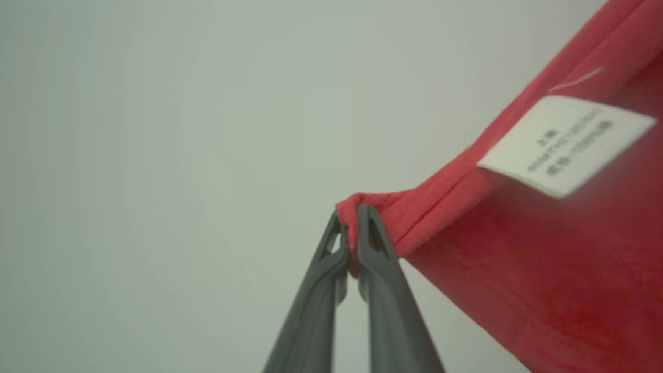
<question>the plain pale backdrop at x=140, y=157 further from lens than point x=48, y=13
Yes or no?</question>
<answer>no</answer>
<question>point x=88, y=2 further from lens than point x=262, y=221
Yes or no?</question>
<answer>yes</answer>
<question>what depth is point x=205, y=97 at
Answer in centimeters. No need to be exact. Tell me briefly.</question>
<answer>It's roughly 35 centimeters from the lens.</answer>
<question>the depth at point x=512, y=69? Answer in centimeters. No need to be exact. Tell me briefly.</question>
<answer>Around 35 centimeters.</answer>
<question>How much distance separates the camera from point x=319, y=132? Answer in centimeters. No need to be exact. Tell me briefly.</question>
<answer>Roughly 34 centimeters.</answer>
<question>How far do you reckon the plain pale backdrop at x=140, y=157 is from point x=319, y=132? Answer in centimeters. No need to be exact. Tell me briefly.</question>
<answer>Estimated: 22 centimeters.</answer>
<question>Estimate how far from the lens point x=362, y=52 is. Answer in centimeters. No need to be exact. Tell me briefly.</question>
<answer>33 centimeters from the camera.</answer>
